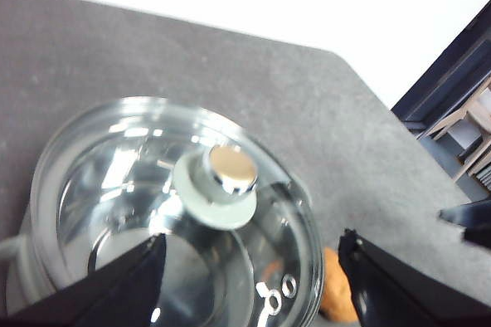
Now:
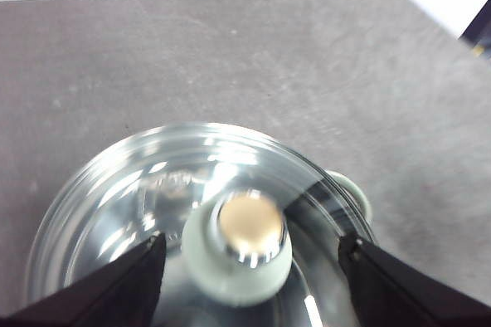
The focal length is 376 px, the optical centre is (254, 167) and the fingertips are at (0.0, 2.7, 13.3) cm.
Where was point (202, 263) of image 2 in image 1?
[187, 194]
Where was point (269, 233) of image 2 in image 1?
[244, 175]
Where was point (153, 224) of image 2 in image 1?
[133, 188]
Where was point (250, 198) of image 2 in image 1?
[233, 150]
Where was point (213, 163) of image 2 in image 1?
[195, 144]
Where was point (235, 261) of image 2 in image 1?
[216, 189]
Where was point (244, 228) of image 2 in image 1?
[227, 167]
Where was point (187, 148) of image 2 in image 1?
[176, 125]
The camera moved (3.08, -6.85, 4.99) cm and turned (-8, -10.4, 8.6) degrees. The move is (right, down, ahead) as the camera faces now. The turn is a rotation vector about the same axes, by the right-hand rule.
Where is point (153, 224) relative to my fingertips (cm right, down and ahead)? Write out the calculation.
In image 1: (133, 188)
Lens distortion: small
Corrected for the turn = (133, 188) rotated by (8, 10.4, -8.6) degrees = (205, 148)
Parallax in y = 148 - 224 = -76 px
Pixels from centre = 148 - 167 = -19 px
Depth = (focal length * move down - pixels from centre * move ahead) / parallax = (376 * (-6.85) - (-19) * 4.99) / (-76) = (-2575.6 - (-94.81)) / (-76) = -2480.79 / (-76) = 32.6 cm
Right of the camera = (x - centre x) * depth / focal length = (153 - 254) * 32.6 / 376 = -8.8 cm
Down from the camera = (y - centre y) * depth / focal length = (224 - 167) * 32.6 / 376 = 4.9 cm
Offset = (right, down, depth) - fingertips = (-8.8, 4.9, 32.6) - (0.0, 2.7, 13.3) = (-8.8, 2.2, 19.3) cm
Would the fingertips close on that exact spot? no
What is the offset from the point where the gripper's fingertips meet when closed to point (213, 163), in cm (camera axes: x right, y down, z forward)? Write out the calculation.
In image 1: (195, 144)
Lens distortion: small
Corrected for the turn = (195, 144) rotated by (8, 10.4, -8.6) degrees = (256, 95)
Parallax in y = 95 - 163 = -68 px
Pixels from centre = 95 - 167 = -72 px
Depth = (focal length * move down - pixels from centre * move ahead) / parallax = (376 * (-6.85) - (-72) * 4.99) / (-68) = (-2575.6 - (-359.28)) / (-68) = -2216.32 / (-68) = 32.6 cm
Right of the camera = (x - centre x) * depth / focal length = (213 - 254) * 32.6 / 376 = -3.6 cm
Down from the camera = (y - centre y) * depth / focal length = (163 - 167) * 32.6 / 376 = -0.3 cm
Offset = (right, down, depth) - fingertips = (-3.6, -0.3, 32.6) - (0.0, 2.7, 13.3) = (-3.6, -3.0, 19.3) cm
Would the fingertips close on that exact spot? no
